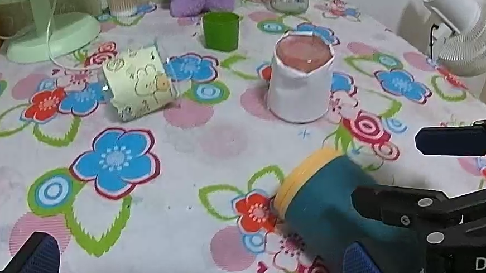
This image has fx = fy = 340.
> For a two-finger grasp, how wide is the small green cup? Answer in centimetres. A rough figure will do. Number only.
5
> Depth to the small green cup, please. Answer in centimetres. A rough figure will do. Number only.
44
